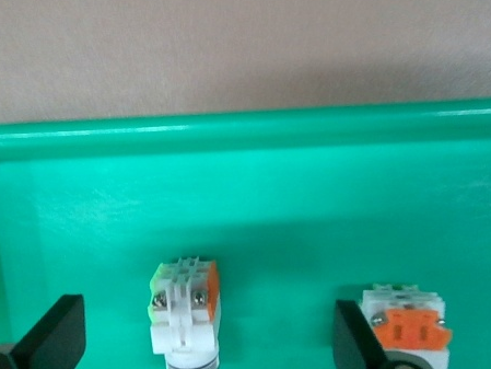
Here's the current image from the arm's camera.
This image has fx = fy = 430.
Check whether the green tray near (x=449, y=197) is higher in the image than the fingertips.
Yep.
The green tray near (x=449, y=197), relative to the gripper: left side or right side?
It's right for the green tray near (x=449, y=197).
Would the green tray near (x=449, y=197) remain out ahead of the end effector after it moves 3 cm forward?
yep
